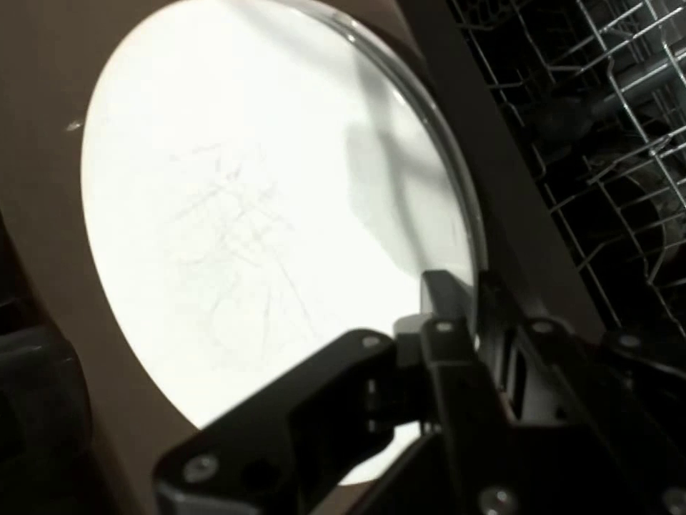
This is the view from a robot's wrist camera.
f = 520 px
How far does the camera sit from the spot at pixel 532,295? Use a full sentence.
In camera coordinates, the spot at pixel 532,295 has a depth of 18.6 centimetres.
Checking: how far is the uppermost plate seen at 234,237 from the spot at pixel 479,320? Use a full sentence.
distance from the uppermost plate seen at 234,237 to the spot at pixel 479,320 is roughly 12.2 centimetres
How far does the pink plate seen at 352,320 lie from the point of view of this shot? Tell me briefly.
I can't see the pink plate here.
